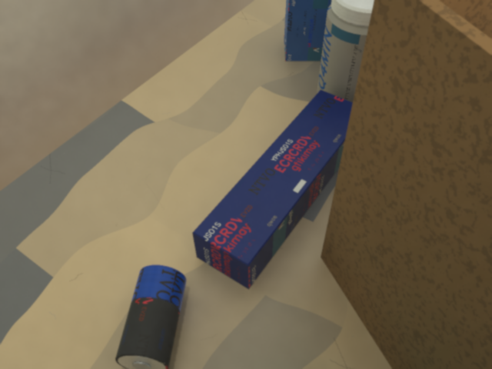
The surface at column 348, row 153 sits 26.5 cm from the camera.
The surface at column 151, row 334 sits 29.0 cm from the camera.
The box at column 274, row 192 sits 35.6 cm from the camera.
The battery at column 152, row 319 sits 29.6 cm from the camera.
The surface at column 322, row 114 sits 40.9 cm from the camera.
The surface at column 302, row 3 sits 46.2 cm from the camera.
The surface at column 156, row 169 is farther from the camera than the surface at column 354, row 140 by 16.3 cm.
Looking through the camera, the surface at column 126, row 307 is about 33.6 cm away.
